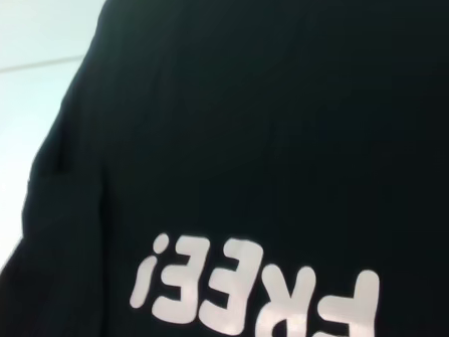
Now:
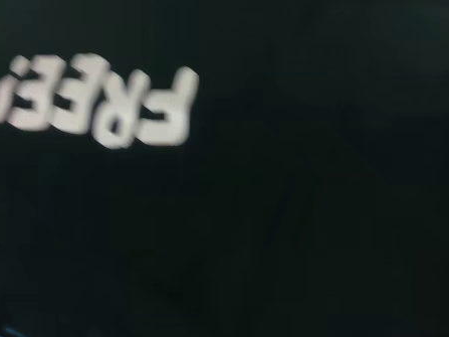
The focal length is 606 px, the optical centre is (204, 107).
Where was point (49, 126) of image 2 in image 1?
[199, 322]
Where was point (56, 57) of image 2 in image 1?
[205, 240]
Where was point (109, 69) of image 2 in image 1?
[269, 261]
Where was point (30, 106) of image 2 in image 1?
[176, 295]
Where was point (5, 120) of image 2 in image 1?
[147, 309]
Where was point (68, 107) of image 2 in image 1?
[222, 302]
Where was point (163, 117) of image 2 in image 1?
[343, 331]
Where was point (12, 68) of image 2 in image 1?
[155, 249]
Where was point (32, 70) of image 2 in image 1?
[177, 252]
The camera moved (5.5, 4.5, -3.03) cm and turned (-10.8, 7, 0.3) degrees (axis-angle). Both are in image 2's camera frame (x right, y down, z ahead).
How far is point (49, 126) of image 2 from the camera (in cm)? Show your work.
In image 1: (199, 322)
Lens distortion: small
Without the rotation = (199, 322) rotated by (10.8, -7, -0.3) degrees = (127, 201)
Parallax in x = 127 - 49 = 78 px
Pixels from centre = 127 - 204 = -77 px
Depth = (focal length × move right - pixels from centre × move ahead) / parallax = (606 × 5.5 - (-77) × (-3.03)) / 78 = (3333 - 233.31) / 78 = 3099.69 / 78 = 39.7 cm
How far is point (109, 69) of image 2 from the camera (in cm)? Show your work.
In image 1: (269, 261)
Lens distortion: small
Without the rotation = (269, 261) rotated by (10.8, -7, -0.3) degrees = (194, 143)
Parallax in x = 194 - 109 = 85 px
Pixels from centre = 194 - 204 = -10 px
Depth = (focal length × move right - pixels from centre × move ahead) / parallax = (606 × 5.5 - (-10) × (-3.03)) / 85 = (3333 - 30.3) / 85 = 3302.7 / 85 = 38.9 cm
